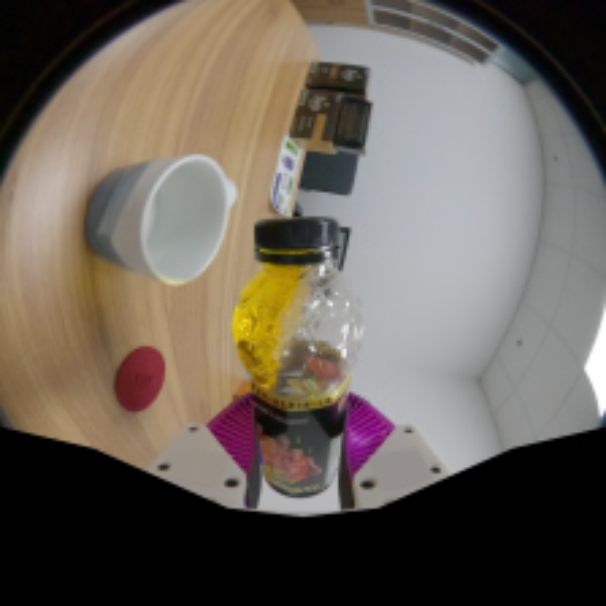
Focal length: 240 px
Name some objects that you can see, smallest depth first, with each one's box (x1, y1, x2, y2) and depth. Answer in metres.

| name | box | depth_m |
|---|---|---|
| white and gray cup | [87, 154, 238, 284] | 0.174 |
| red round coaster | [114, 346, 165, 411] | 0.215 |
| black box | [289, 89, 371, 154] | 0.397 |

